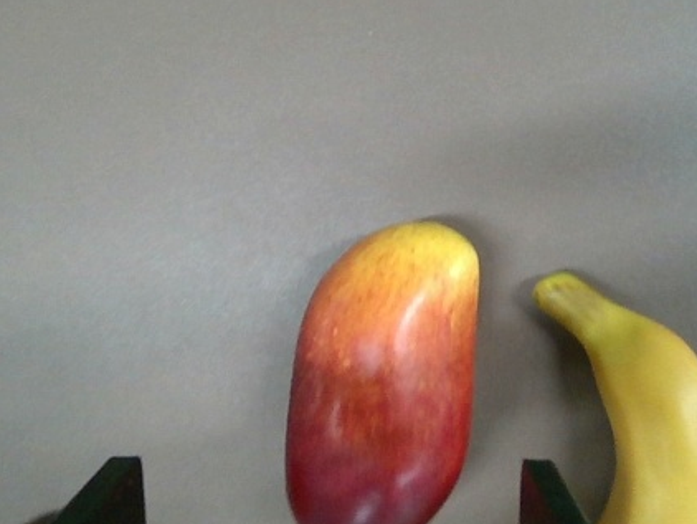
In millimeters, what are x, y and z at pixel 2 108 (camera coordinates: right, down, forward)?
(-150, -67, 280)

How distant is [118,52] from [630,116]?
0.21 metres

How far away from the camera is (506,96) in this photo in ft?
0.80

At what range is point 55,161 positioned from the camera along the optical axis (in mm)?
278

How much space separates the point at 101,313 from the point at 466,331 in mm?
159

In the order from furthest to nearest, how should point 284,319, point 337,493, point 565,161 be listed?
point 284,319, point 565,161, point 337,493

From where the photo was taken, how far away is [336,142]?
257 mm

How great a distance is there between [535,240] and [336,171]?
84 mm

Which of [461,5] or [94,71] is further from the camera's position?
[94,71]

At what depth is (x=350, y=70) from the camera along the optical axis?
254 millimetres

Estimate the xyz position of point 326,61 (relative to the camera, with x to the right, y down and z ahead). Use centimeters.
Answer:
(-0.9, -8.0, 25.6)

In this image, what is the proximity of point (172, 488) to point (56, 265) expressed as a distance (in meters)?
0.11

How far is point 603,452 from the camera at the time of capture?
248mm

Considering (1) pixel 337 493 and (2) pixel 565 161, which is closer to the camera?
(1) pixel 337 493

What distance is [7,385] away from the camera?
0.29 metres

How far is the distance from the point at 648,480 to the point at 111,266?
0.23m

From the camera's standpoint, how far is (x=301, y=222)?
262 mm

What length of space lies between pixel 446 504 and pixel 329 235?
0.12m

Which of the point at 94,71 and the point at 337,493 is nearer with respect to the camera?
the point at 337,493

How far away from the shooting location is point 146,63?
0.880 ft

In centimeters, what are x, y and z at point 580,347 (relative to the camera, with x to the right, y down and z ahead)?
(9.1, 3.3, 24.7)

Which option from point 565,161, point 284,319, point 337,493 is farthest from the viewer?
point 284,319

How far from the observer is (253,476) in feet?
0.90
